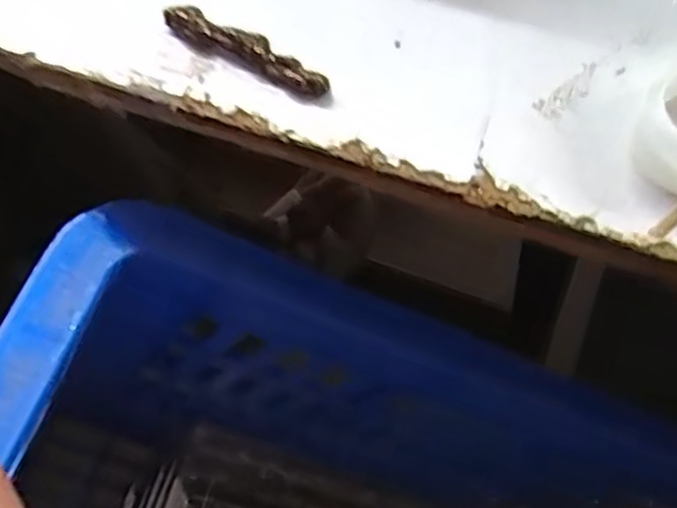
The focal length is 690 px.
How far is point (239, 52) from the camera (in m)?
0.181
